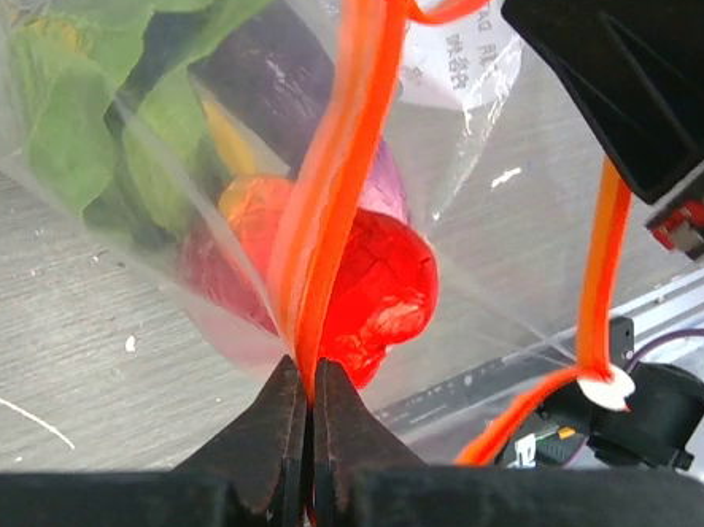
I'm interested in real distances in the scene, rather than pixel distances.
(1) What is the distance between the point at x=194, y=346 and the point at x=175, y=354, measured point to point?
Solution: ~0.5 inches.
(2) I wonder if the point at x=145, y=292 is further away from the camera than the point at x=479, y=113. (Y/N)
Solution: N.
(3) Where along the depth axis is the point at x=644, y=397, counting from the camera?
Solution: ~18.4 inches.
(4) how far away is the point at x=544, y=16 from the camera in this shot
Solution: ~7.7 inches.
